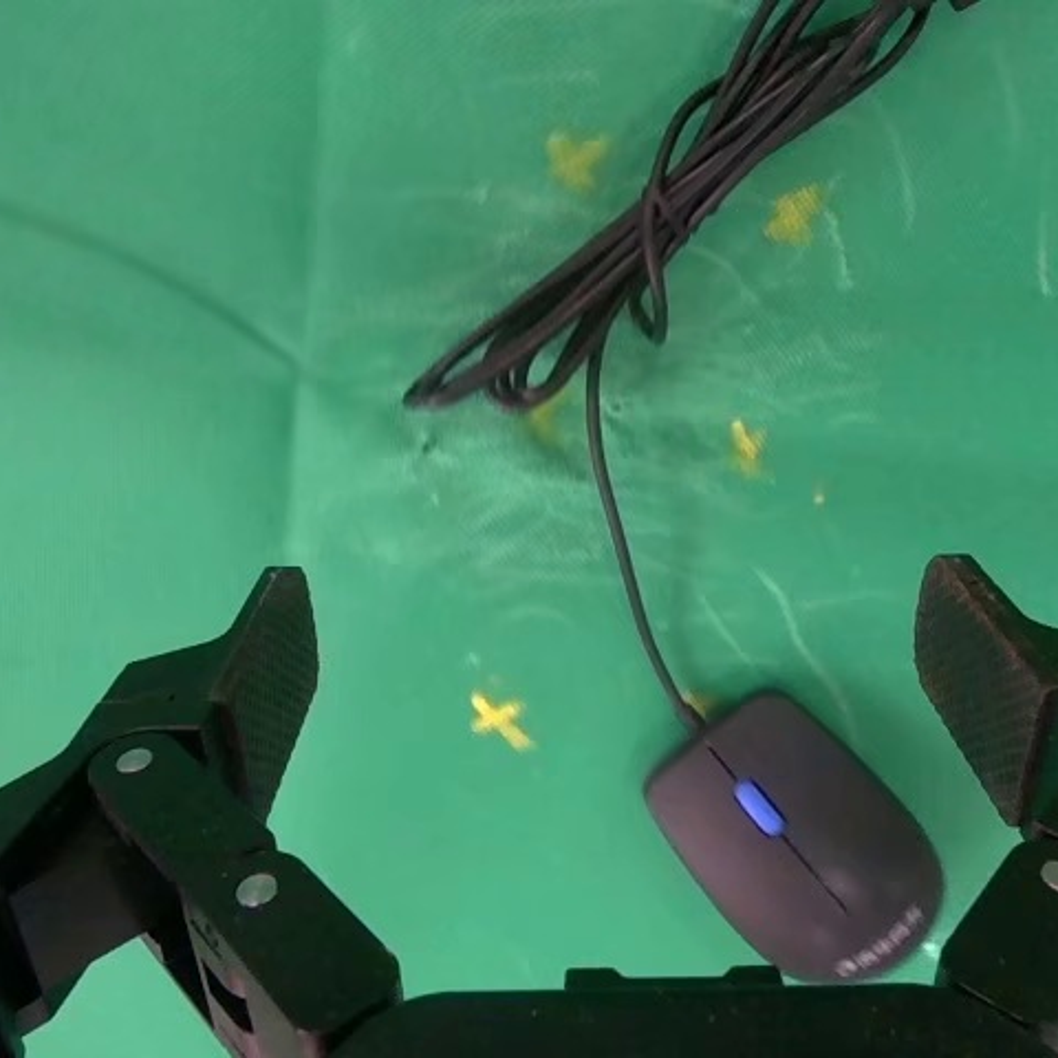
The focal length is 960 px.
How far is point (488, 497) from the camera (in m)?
0.248
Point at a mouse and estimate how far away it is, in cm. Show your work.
Pixel: (803, 847)
Edges: (721, 914), (878, 778)
Apparent size = √((878 − 721)² + (914 − 778)²) = 208 px
True size ≈ 6.3 cm
Distance from the camera = focal length × true size / apparent size = 960 × 6.3 / 208 = 29.1 cm
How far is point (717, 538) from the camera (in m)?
0.264
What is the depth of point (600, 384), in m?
0.243
